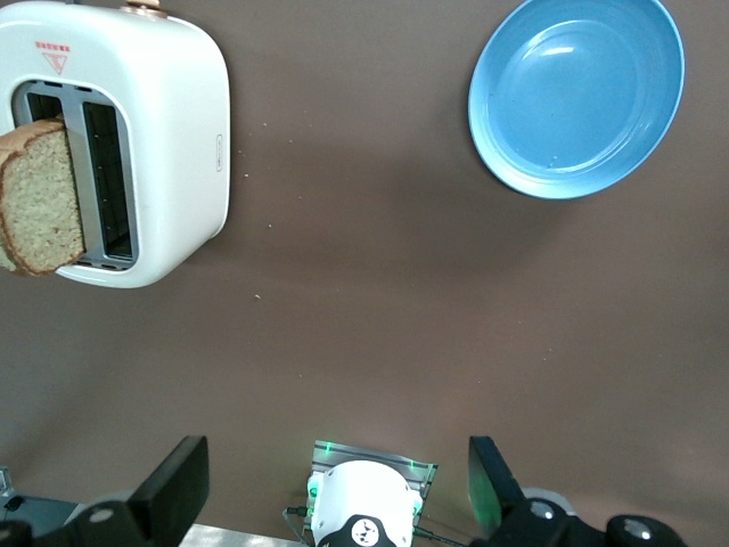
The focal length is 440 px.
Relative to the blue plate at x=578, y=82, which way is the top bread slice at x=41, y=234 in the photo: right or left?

left

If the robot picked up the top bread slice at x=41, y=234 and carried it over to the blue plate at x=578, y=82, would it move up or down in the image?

up

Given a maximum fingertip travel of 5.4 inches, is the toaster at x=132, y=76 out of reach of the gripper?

yes

